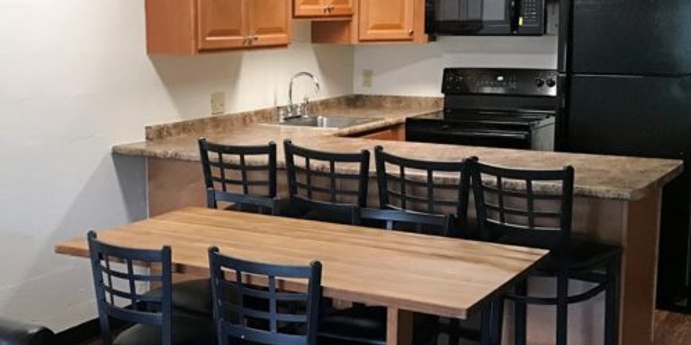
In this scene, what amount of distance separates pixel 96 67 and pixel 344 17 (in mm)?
1890

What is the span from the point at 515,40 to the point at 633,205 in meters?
2.54

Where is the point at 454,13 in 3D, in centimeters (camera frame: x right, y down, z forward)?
(61, -90, 608)

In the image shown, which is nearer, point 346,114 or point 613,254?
point 613,254

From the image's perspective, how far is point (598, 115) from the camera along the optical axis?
211 inches

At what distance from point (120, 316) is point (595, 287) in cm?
168

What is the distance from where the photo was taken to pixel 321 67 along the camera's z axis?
6365 mm

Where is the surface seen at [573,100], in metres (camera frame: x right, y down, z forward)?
(1.13, -0.36, 5.40)

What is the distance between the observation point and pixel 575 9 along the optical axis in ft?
17.5

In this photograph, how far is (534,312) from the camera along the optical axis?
158 inches

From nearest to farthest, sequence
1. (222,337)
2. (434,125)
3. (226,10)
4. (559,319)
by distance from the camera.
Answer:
(222,337), (559,319), (226,10), (434,125)

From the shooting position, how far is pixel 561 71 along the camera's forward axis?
5.40 meters

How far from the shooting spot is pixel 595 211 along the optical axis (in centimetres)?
390

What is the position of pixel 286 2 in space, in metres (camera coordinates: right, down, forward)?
(-0.30, -0.86, 5.37)

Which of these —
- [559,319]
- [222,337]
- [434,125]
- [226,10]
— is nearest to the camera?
[222,337]

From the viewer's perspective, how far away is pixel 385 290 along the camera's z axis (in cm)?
284

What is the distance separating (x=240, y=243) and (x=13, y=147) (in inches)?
51.6

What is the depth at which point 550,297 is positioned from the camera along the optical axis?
390 cm

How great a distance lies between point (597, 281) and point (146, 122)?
222cm

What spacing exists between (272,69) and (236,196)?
189 centimetres

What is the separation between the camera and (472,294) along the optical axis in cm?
282

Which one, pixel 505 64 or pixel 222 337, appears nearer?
pixel 222 337

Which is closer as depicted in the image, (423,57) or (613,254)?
(613,254)
